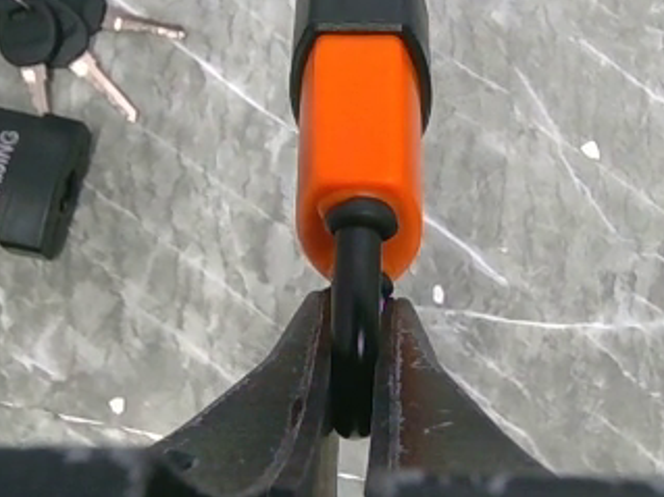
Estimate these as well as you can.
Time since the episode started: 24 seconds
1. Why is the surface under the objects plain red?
It isn't red; the surface is grey with white marble-like veins.
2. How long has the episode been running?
24 seconds
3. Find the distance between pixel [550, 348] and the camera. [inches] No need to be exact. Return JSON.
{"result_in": 14}
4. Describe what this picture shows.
A gripper's two jaws are closed around the black shackle of an orange and black padlock over a grey marbled surface, with some keys and a black padlock-like object at the left.
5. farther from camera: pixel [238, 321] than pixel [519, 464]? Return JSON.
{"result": true}
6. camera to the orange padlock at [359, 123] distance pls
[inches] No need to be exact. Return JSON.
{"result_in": 5}
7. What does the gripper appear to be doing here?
It seems to be gripping a padlock by its shackle, either to pick it up or set it down.
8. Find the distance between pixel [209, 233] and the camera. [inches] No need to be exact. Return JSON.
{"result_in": 14}
